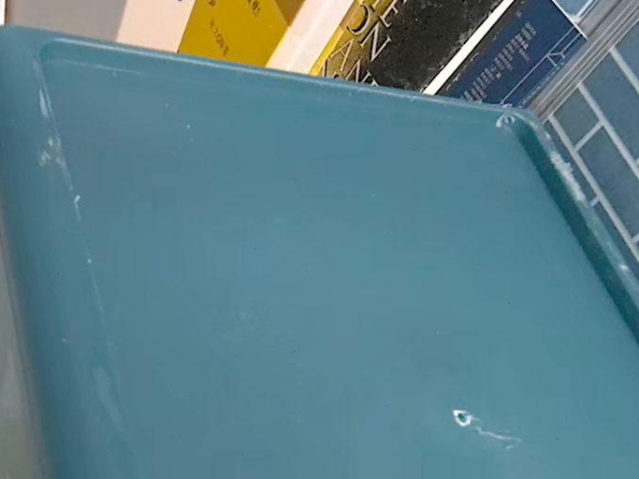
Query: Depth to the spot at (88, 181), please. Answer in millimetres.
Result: The estimated depth of the spot at (88, 181) from the camera is 135 millimetres.
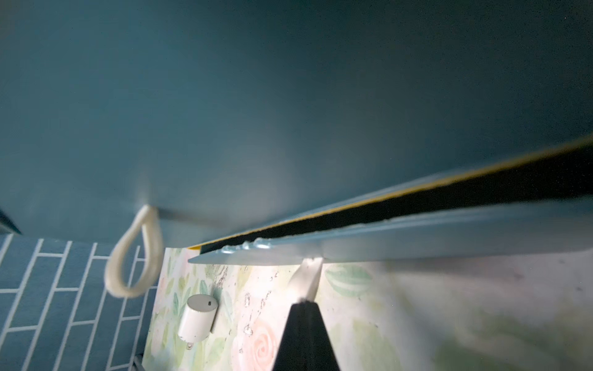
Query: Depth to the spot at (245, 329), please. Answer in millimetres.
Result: The estimated depth of the spot at (245, 329) from the camera is 203 millimetres.
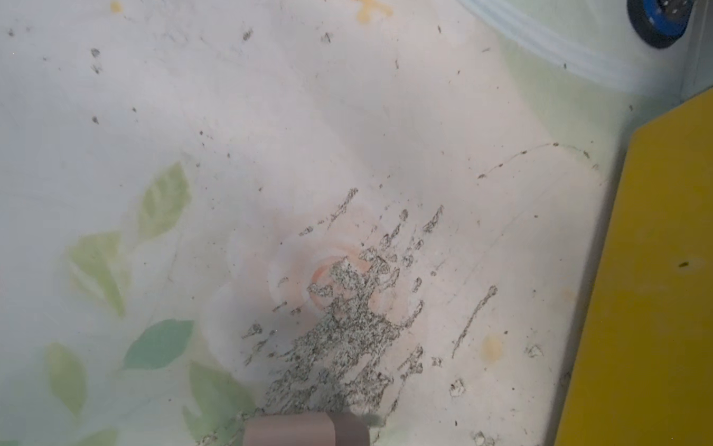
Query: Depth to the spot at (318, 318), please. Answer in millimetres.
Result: The estimated depth of the spot at (318, 318) from the camera is 151 millimetres.
